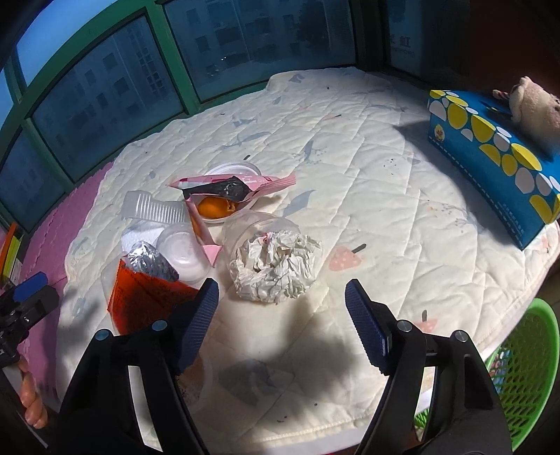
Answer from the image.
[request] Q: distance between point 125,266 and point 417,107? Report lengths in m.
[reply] approx 0.533 m
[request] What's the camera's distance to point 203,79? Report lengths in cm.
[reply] It's roughly 51.0 cm from the lens.
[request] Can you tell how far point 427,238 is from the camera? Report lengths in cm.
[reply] Maybe 17.2 cm.
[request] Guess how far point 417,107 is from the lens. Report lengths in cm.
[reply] Depth: 33.0 cm.
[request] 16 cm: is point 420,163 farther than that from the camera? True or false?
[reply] true
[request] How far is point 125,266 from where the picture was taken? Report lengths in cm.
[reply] Maybe 15.2 cm.
